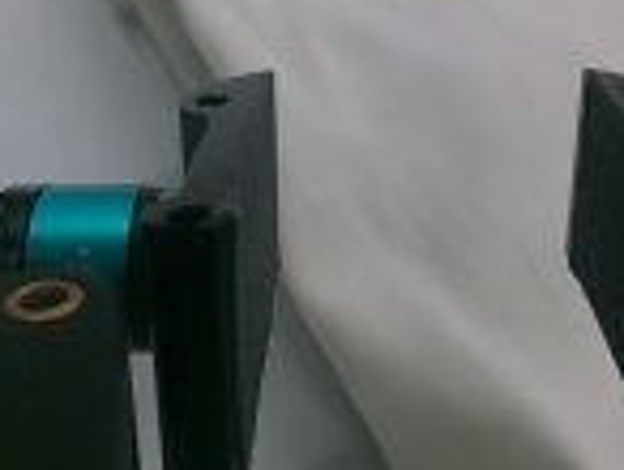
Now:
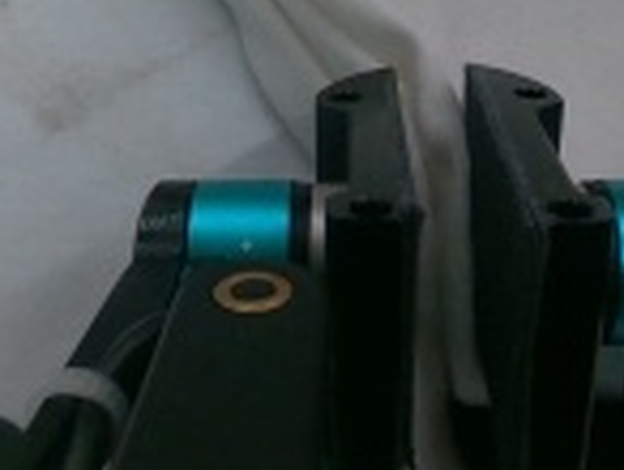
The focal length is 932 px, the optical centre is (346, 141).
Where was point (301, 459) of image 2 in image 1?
on the gripper
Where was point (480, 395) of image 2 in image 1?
on the gripper
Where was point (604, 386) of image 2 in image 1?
on the gripper
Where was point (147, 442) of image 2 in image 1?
on the gripper
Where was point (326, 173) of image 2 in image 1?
on the gripper
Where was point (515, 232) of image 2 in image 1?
on the gripper
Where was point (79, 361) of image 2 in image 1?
on the gripper
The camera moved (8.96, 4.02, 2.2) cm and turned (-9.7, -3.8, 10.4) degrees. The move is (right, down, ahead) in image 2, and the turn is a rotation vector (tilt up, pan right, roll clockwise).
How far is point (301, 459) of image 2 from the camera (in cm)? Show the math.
Match in image 1: it moves with the camera, so can't triangulate
Estimated depth: about 5.7 cm
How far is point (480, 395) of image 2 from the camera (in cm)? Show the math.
Match in image 1: it moves with the camera, so can't triangulate
Estimated depth: about 9.0 cm
